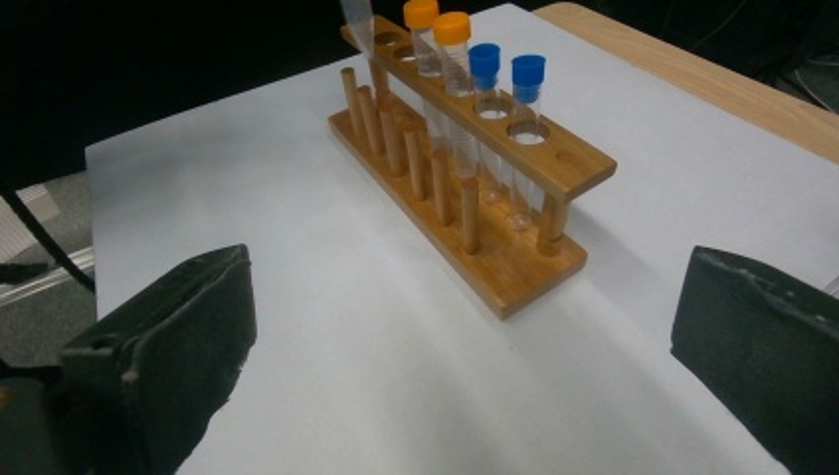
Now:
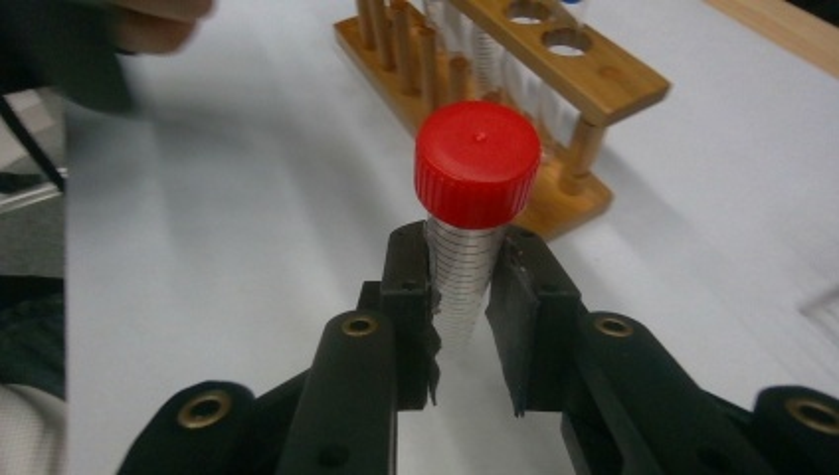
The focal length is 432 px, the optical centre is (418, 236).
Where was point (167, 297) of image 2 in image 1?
hidden
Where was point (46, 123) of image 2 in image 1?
[53, 212]
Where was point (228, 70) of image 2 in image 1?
[236, 164]
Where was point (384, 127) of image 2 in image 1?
[380, 206]
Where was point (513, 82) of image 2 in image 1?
[488, 162]
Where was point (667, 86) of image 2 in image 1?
[614, 164]
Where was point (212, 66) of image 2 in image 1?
[222, 161]
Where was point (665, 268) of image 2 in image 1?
[640, 315]
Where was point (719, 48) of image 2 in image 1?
[667, 112]
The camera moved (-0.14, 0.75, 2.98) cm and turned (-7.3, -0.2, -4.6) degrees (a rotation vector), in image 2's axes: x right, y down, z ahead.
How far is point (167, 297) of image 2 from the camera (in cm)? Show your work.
Same point in image 1: hidden, so can't triangulate
Depth ≈ 22.4 cm
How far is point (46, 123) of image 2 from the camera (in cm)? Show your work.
Same point in image 1: (53, 212)
Lens distortion: small
Without the rotation = (53, 212) rotated by (7.3, 0.2, 4.6) degrees = (54, 126)
Parallax in x = 54 - 46 = 8 px, too small to triangulate
Depth ≈ 132.7 cm
